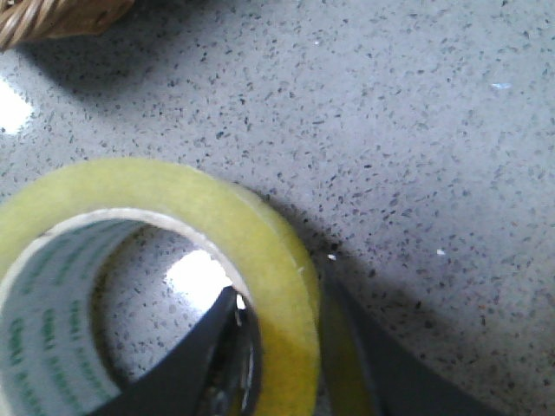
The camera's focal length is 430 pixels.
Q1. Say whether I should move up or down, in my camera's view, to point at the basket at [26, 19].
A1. Up

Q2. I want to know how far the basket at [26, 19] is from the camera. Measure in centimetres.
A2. 13.0 cm

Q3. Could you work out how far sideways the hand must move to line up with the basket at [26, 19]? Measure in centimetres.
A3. 7.8 cm to the left

